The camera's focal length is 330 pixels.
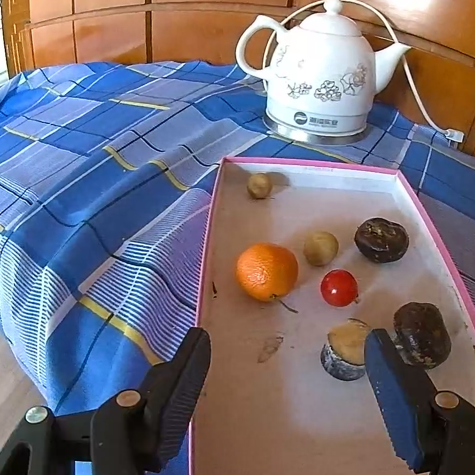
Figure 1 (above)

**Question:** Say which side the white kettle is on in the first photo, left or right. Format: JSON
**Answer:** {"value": "right"}

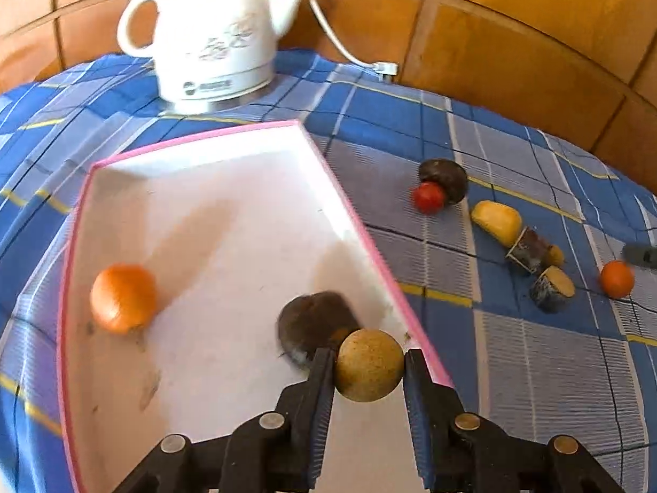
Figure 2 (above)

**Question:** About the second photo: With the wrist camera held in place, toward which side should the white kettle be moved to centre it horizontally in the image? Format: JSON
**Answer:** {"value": "right"}

